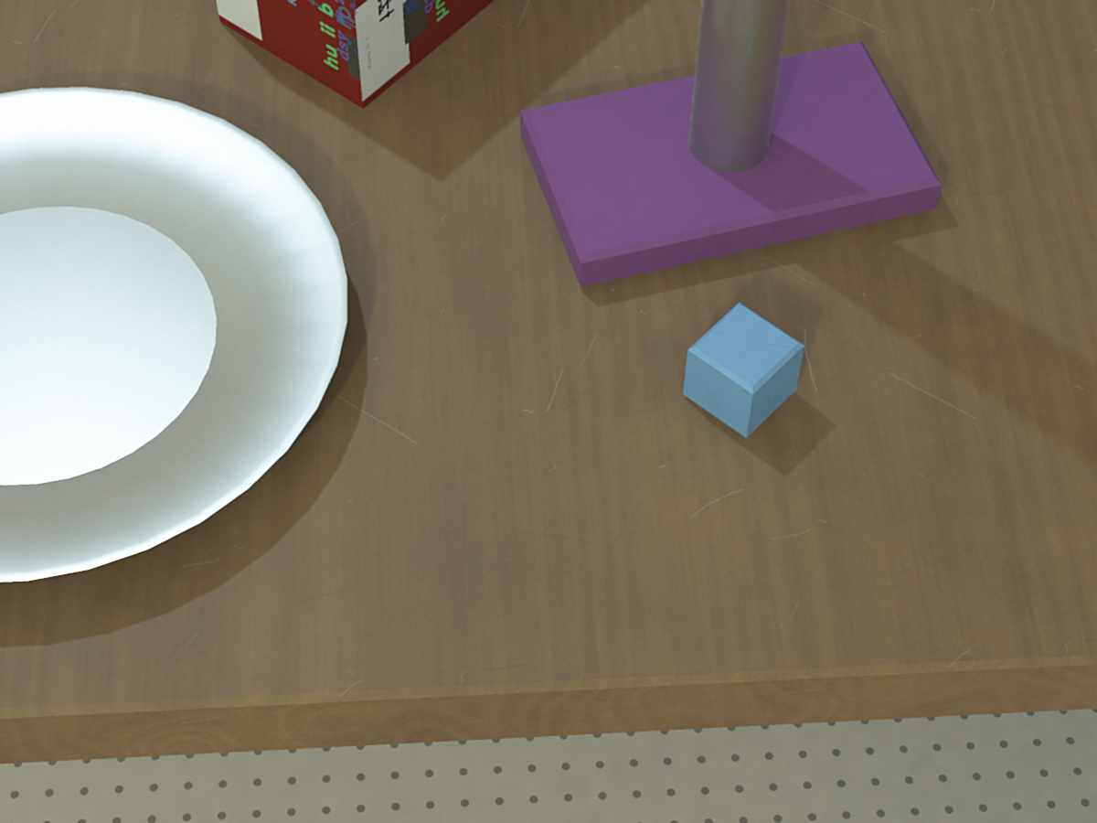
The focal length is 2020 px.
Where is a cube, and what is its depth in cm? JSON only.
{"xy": [742, 369], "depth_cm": 57.7}
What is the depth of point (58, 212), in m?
0.637
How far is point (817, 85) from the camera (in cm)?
65.9
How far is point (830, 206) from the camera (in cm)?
62.9
